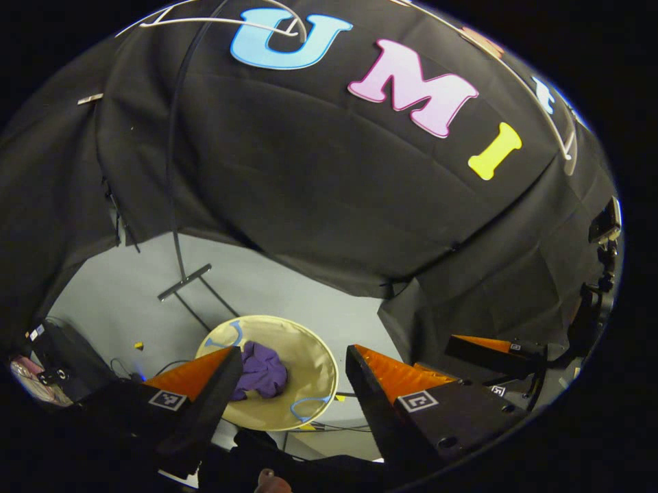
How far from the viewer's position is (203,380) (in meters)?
0.072

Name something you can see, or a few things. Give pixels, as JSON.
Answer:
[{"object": "plain grey floor", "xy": [130, 287]}]

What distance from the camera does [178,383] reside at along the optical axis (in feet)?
0.207

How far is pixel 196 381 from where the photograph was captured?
2.73 inches

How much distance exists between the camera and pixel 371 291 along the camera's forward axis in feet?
2.531
